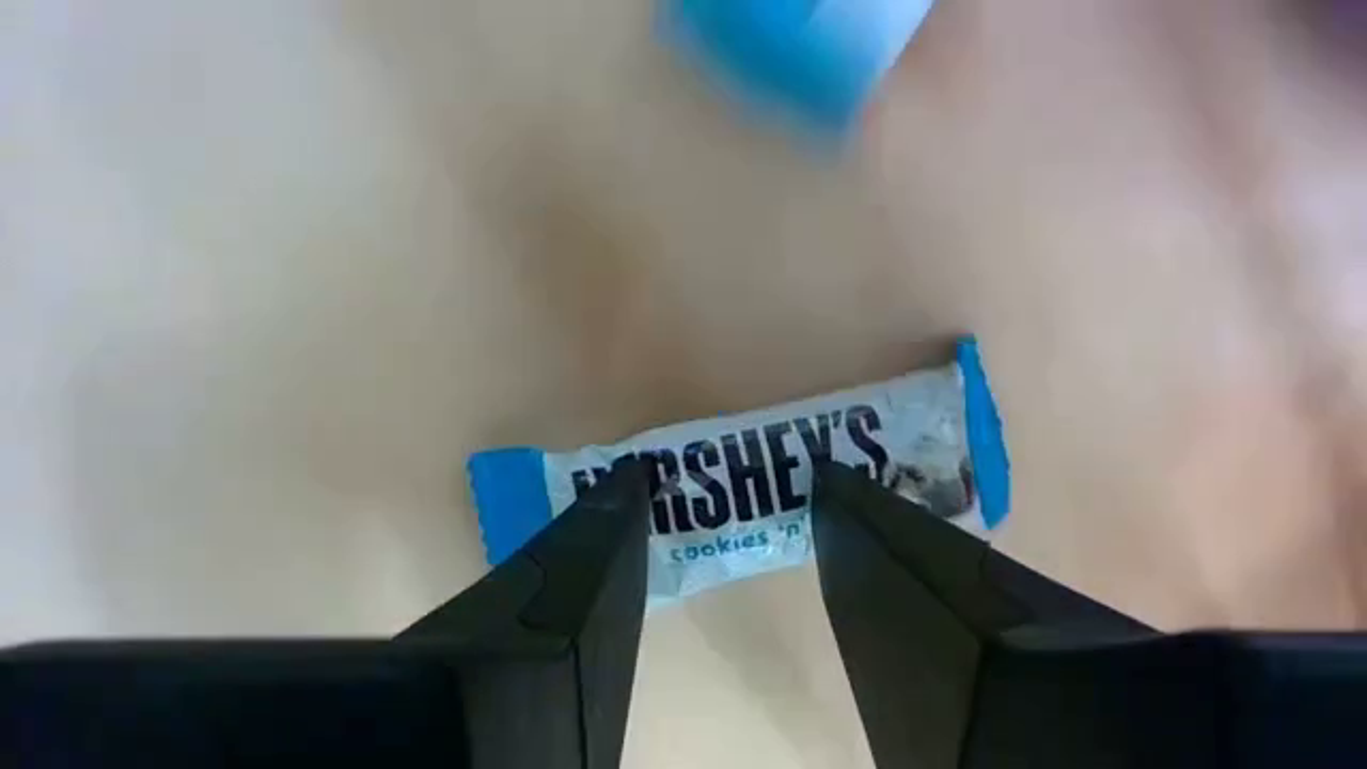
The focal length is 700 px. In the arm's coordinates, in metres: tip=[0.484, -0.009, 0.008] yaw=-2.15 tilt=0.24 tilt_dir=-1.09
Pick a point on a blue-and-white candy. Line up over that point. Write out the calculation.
Blue-and-white candy: pixel (735, 490)
Going straight down, the gripper lands at: (745, 495)
Offset right in the image ≈ -0.002 m
Offset up in the image ≈ 0.001 m
Image right, in the arm's axes = (cos(yaw), sin(yaw)) = (cos(-2.15), sin(-2.15)) = (-0.547, -0.837)
Image up, in the arm's axes = (-sin(yaw), cos(yaw)) = (0.837, -0.547)
Move = offset right × image right + offset up × image up = -0.002 × (-0.547, -0.837) + 0.001 × (0.837, -0.547) = (0.002, 0.001) m
New position = tip + move = (0.484, -0.009) + (0.002, 0.001) = (0.486, -0.008) m
Distance to move = √(0.002² + 0.001²) = 0.002 m
Lined up already (within 0.02 m)? 0.002 < 0.02, so yes
